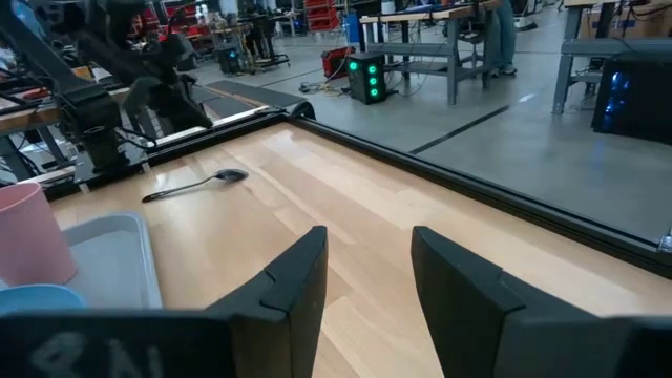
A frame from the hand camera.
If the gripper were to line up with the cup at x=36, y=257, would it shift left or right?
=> left
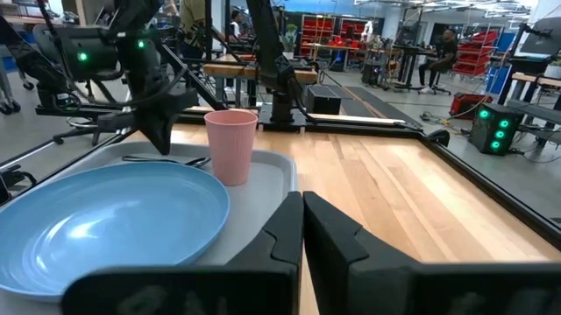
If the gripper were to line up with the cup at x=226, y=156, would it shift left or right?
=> left
